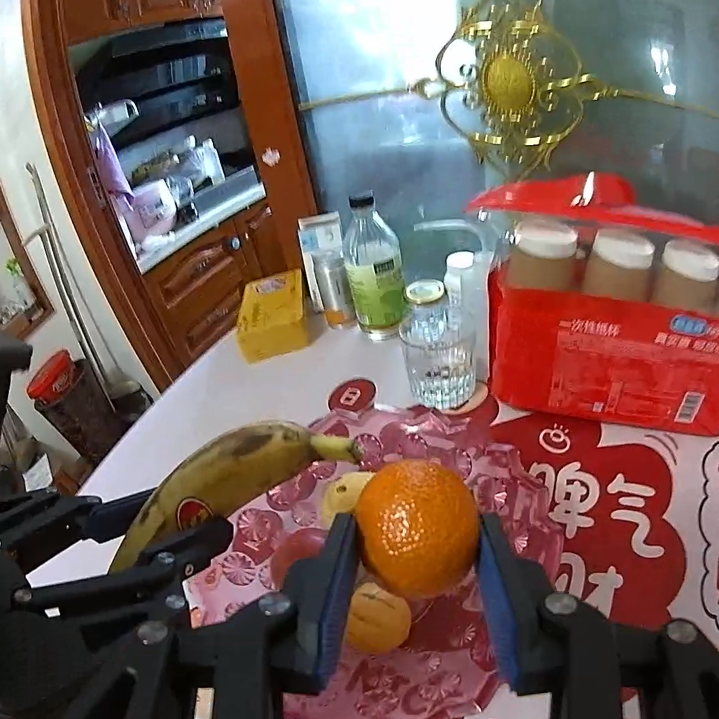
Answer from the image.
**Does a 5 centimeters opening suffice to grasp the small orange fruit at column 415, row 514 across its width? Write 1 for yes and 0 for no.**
1

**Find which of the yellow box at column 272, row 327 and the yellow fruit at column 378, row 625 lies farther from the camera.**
The yellow box

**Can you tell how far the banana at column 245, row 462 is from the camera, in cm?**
17.8 centimeters

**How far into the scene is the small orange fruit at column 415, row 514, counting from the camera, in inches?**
4.2 inches

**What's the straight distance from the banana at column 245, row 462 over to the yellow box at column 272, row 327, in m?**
0.416 meters

